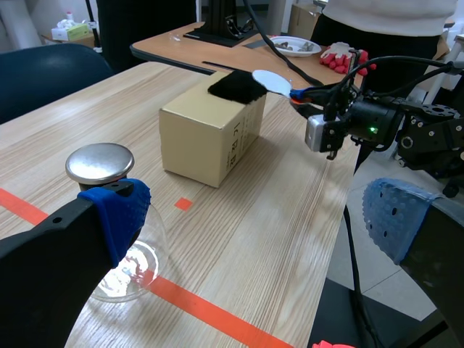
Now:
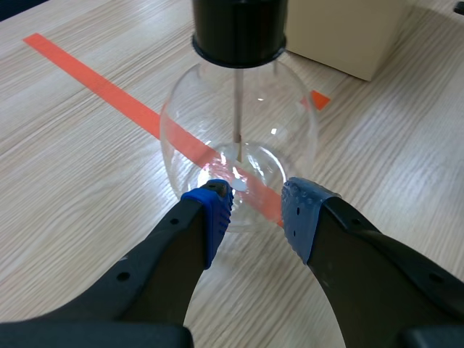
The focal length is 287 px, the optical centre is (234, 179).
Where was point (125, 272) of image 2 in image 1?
on the gripper
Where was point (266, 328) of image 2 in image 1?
out of view
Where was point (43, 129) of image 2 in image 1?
out of view
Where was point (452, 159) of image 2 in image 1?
[263, 234]
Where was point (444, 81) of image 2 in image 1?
[263, 184]
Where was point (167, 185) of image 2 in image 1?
hidden
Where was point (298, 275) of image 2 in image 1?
[164, 324]
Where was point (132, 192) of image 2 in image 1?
hidden
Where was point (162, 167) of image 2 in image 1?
hidden
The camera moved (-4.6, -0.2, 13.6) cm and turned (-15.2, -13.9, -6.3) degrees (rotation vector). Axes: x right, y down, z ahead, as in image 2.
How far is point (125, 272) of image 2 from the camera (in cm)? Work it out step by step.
Match in image 1: it moves with the camera, so can't triangulate
Depth: about 7.5 cm
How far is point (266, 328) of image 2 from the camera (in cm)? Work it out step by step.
Match in image 1: out of view, so can't triangulate
Depth: about 16.2 cm
